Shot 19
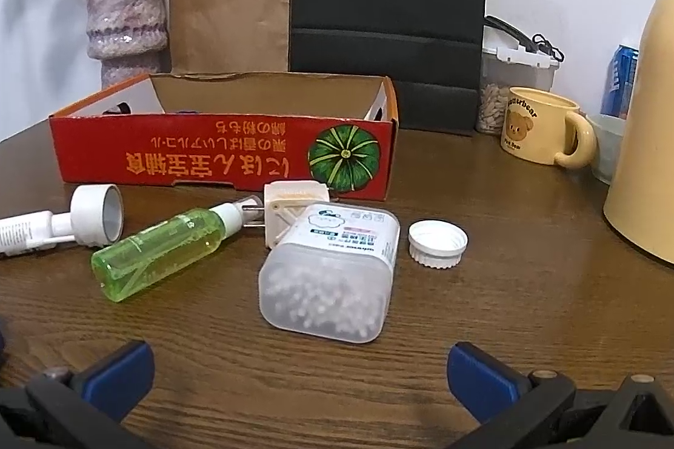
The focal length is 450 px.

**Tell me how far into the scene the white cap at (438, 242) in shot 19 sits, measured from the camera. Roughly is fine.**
It's roughly 0.29m from the lens.

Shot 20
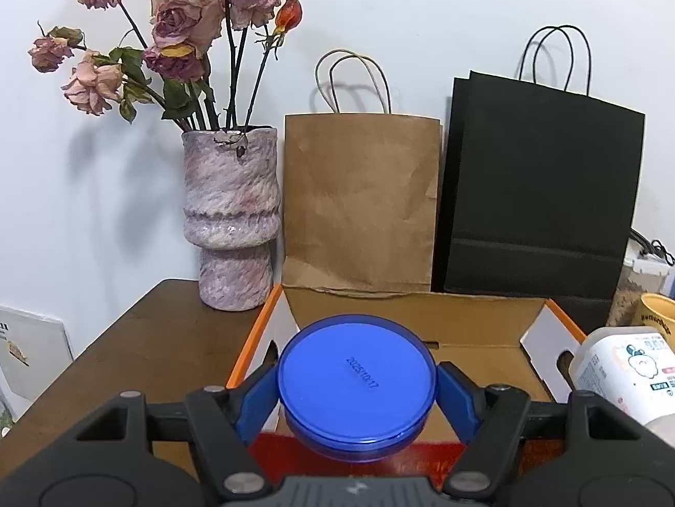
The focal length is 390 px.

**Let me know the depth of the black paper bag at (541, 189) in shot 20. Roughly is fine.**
Roughly 0.42m.

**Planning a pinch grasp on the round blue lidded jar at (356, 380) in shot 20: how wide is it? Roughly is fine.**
It's about 0.06m across.

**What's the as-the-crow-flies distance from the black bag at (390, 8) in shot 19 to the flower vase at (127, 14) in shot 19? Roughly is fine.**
roughly 0.38m

